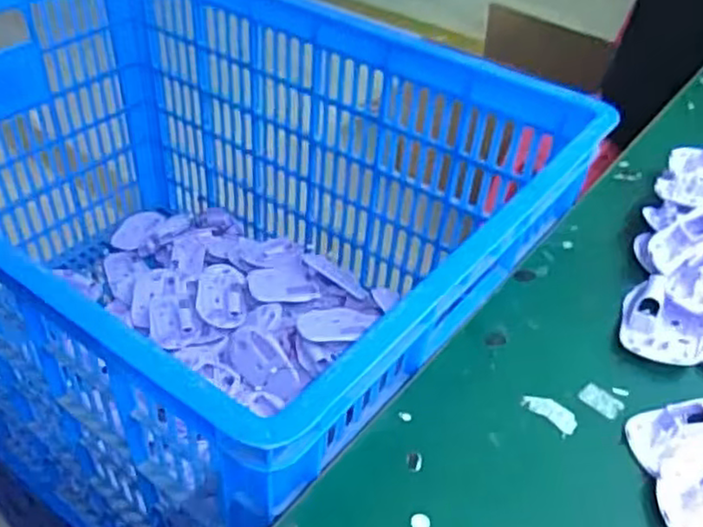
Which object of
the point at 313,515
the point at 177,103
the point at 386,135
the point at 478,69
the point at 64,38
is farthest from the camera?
the point at 177,103

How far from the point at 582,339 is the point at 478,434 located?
0.395ft

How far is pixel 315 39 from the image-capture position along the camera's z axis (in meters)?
0.755

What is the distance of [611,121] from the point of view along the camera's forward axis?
601 millimetres

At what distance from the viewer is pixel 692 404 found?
445mm

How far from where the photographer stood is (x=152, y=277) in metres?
0.923

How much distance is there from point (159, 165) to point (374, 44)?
45.2cm

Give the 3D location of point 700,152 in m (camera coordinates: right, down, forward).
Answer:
(0.318, -0.099, 0.656)

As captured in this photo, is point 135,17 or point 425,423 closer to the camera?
point 425,423

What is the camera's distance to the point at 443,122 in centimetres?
71.4

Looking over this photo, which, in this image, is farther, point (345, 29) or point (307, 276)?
point (307, 276)

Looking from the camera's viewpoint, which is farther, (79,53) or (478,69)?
(79,53)

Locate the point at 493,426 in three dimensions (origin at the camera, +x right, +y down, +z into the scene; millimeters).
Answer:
(91, 106, 443)

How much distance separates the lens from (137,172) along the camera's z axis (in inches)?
40.93

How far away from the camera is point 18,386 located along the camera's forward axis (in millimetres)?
587

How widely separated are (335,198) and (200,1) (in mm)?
287

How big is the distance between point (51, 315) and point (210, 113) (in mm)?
578

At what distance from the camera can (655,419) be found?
0.443m

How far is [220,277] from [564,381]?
52.2 centimetres

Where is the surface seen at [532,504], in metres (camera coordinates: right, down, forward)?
(0.106, 0.142, 0.400)

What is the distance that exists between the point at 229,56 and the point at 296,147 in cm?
14.0

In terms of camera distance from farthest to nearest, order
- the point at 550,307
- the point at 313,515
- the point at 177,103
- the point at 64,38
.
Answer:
the point at 177,103 → the point at 64,38 → the point at 550,307 → the point at 313,515

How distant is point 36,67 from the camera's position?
2.746ft
